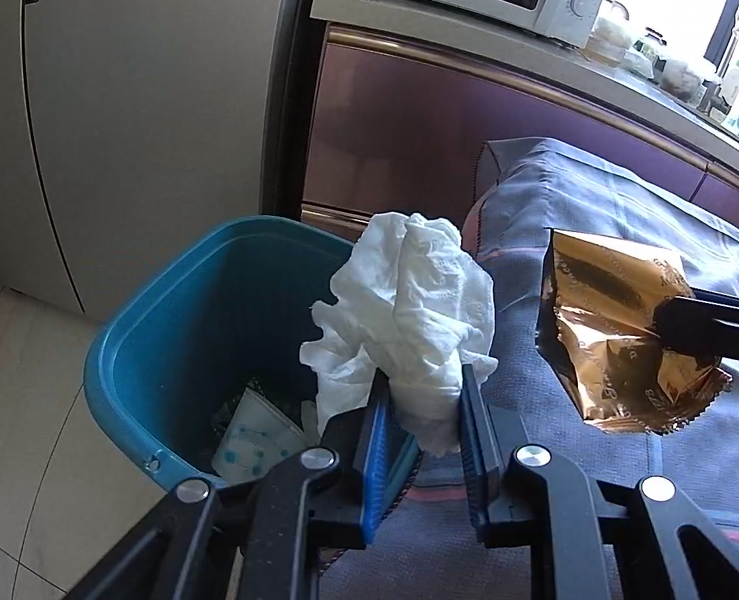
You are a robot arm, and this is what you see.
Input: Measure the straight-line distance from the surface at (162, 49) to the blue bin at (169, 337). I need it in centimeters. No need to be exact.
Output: 45
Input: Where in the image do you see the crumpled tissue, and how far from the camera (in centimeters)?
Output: (411, 310), 11 centimetres
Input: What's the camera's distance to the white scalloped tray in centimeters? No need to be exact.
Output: No white scalloped tray in this image
